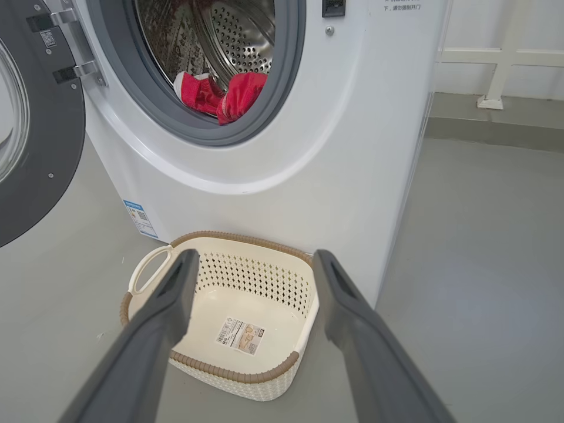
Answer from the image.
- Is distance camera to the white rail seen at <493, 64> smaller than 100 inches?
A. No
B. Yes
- B.
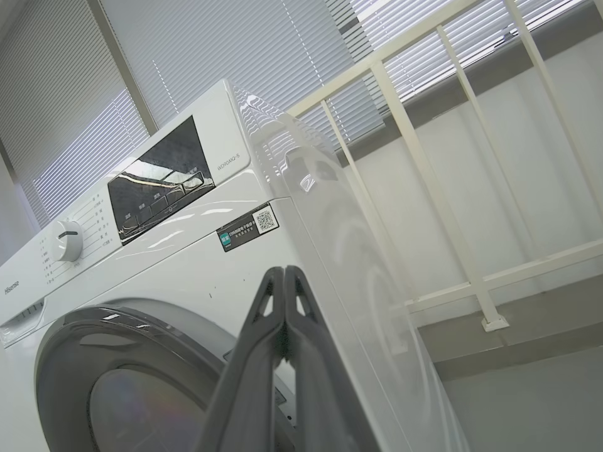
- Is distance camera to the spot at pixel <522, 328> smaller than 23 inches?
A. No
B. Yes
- A.
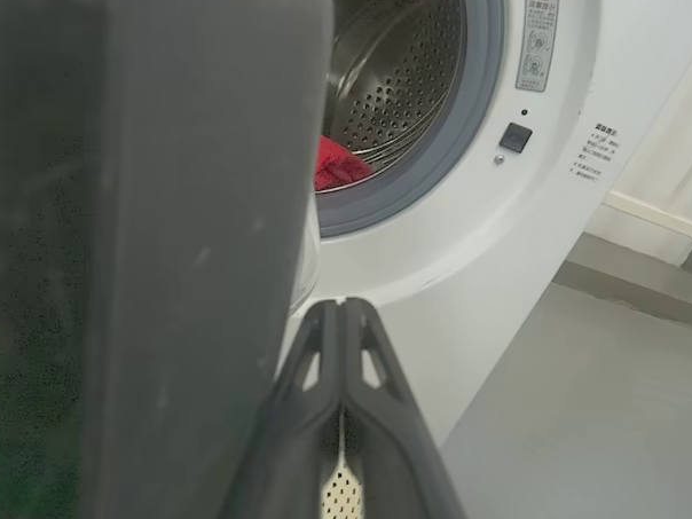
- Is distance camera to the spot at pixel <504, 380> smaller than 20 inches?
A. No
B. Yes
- A.
